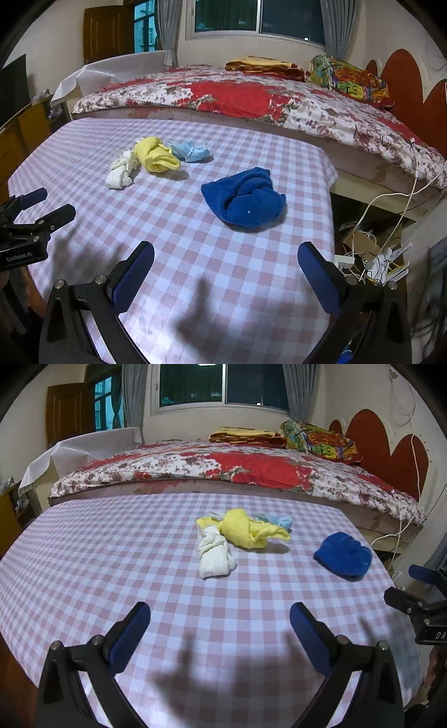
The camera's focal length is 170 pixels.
The distance from the camera to the yellow cloth wad seen at [246, 529] is 251 mm.
The surface at [295, 678] and the surface at [134, 536] are 342 mm apart.
The camera sees the pink-and-white checked table seen at [111, 560] at a depth of 255 mm.
Between the crumpled white tissue seen at [214, 554] and the floral red quilt seen at [251, 471], the one that comes first in depth is the crumpled white tissue.
From where the picture was taken, the surface at [105, 630] is about 162 mm away.
